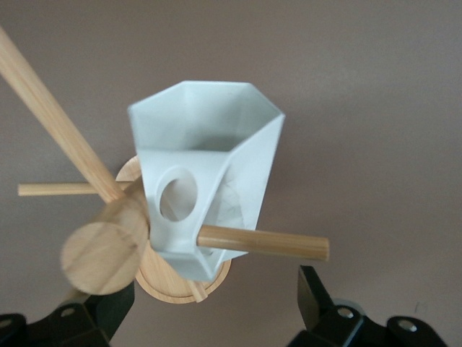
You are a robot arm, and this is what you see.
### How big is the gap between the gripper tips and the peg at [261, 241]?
The peg at [261, 241] is 0.06 m away.

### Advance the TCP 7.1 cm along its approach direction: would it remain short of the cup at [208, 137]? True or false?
false

